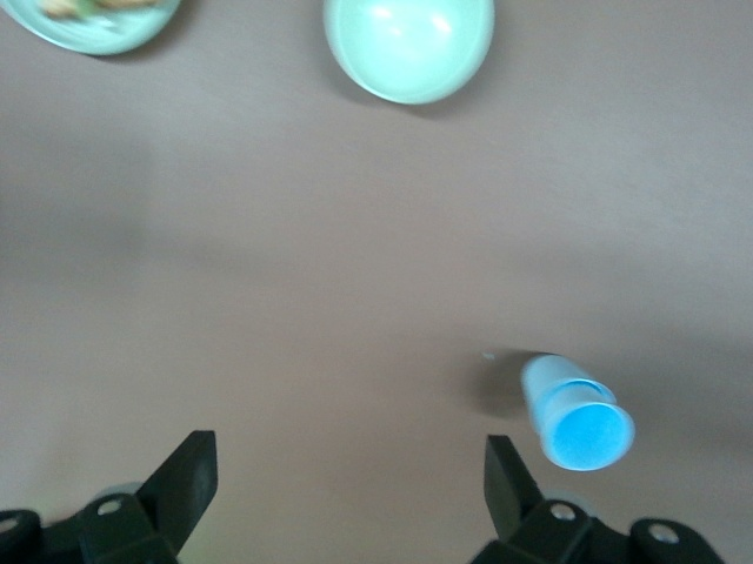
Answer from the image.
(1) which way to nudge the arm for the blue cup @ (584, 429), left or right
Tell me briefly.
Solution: Measured against the claw, the blue cup @ (584, 429) lies right.
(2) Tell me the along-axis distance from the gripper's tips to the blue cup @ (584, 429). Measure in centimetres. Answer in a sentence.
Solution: Depth-wise, along the approach, the blue cup @ (584, 429) lies in front of the fingers by 25.4 centimetres.
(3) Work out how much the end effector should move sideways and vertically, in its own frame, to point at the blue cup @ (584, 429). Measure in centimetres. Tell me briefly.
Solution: Go 20.1 centimetres to the right and 9.4 centimetres down.
